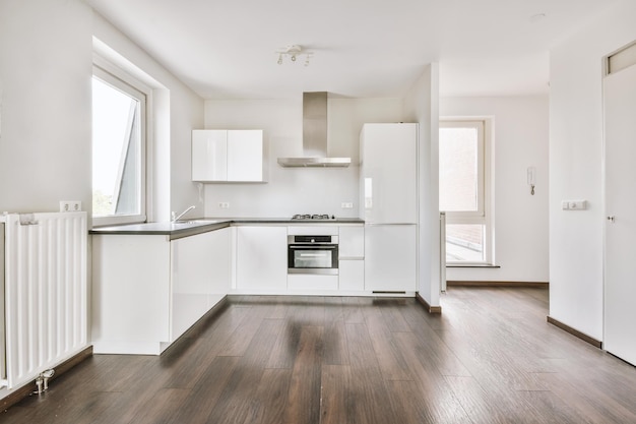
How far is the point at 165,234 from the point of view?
228 cm

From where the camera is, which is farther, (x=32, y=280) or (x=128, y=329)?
(x=128, y=329)

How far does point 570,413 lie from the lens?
5.32 feet

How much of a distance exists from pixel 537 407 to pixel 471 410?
0.37 m

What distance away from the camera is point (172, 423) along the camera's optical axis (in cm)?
154

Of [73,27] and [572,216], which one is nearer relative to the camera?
[73,27]

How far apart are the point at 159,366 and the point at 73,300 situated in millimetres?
701

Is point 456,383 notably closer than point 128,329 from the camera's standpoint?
Yes

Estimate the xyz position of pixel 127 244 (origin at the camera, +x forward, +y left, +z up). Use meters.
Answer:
(2.29, 1.39, -0.24)

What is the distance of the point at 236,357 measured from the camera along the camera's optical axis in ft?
7.38

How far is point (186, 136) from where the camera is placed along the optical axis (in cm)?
391

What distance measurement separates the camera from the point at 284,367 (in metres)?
2.09

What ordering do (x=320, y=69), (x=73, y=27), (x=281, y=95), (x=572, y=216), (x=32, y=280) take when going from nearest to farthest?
(x=32, y=280) → (x=73, y=27) → (x=572, y=216) → (x=320, y=69) → (x=281, y=95)

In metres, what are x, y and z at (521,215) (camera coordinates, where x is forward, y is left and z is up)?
(4.28, -2.78, -0.04)

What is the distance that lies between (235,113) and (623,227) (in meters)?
4.33

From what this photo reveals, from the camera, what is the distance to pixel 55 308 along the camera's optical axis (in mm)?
1899

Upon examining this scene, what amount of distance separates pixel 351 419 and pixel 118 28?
3.31 m

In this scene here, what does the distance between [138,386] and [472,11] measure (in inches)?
136

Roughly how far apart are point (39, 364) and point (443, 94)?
476cm

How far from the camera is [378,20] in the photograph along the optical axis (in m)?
2.51

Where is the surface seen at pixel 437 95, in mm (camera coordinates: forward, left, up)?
(3301, -1255, 1228)

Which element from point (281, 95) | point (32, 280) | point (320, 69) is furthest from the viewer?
point (281, 95)

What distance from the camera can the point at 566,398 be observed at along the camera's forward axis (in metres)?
1.76
